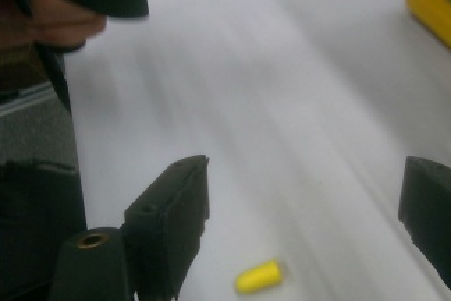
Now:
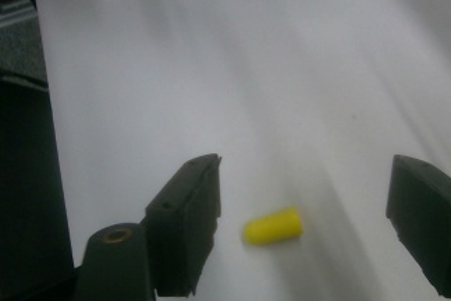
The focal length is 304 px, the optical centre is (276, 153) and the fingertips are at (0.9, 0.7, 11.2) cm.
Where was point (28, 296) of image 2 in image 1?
out of view
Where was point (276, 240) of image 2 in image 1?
[261, 288]
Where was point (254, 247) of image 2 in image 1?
[244, 295]
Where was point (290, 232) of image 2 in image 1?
[272, 280]
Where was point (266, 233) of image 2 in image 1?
[253, 282]
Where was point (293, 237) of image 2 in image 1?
[275, 285]
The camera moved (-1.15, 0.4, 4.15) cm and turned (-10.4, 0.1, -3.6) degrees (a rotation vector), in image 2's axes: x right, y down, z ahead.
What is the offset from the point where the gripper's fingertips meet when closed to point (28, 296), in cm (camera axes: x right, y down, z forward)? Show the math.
Match in image 1: out of view, so can't triangulate
Depth by eye ~ 12.6 cm
Right of the camera = (x - centre x) * depth / focal length = (28 - 276) * 12.6 / 304 = -10.3 cm
Down from the camera = (y - centre y) * depth / focal length = (296 - 153) * 12.6 / 304 = 5.9 cm
Offset = (right, down, depth) - fingertips = (-10.3, 5.9, 12.6) - (0.9, 0.7, 11.2) = (-11.2, 5.2, 1.4) cm
Between the fingers? no
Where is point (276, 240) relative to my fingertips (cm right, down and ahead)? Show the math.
Match in image 1: (261, 288)
Lens distortion: small
With the camera's turn undone = (261, 288) rotated by (10.4, -0.1, 3.6) degrees = (255, 225)
Disparity in x = 255 - 276 = -21 px
Pixels from centre = 255 - 276 = -21 px
Depth = (focal length * move right - pixels from centre * move ahead) / disparity = (304 * (-1.15) - (-21) * 4.15) / (-21) = (-349.6 - (-87.15)) / (-21) = -262.45 / (-21) = 12.5 cm
Right of the camera = (x - centre x) * depth / focal length = (276 - 276) * 12.5 / 304 = 0.0 cm
Down from the camera = (y - centre y) * depth / focal length = (240 - 153) * 12.5 / 304 = 3.6 cm
Offset = (right, down, depth) - fingertips = (0.0, 3.6, 12.5) - (0.9, 0.7, 11.2) = (-0.9, 2.9, 1.3) cm
Between the fingers? no
